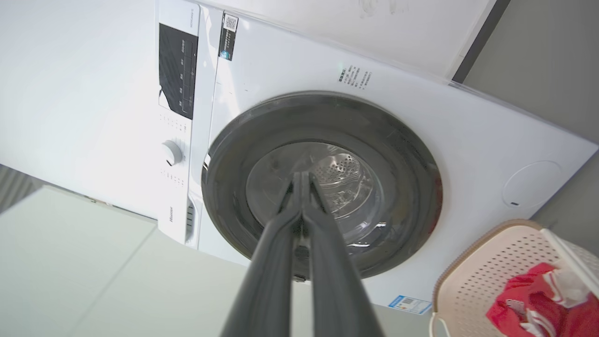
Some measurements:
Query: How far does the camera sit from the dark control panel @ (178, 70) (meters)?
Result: About 0.420 m.
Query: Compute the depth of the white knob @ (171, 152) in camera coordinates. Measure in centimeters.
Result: Roughly 49.6 cm.
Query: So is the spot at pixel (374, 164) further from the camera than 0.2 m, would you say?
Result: Yep.
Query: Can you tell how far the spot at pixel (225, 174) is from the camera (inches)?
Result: Approximately 18.8 in.
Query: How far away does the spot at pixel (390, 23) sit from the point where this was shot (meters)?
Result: Somewhere near 0.827 m.
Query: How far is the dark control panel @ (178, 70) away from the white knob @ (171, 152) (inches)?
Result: Looks like 6.8 in.
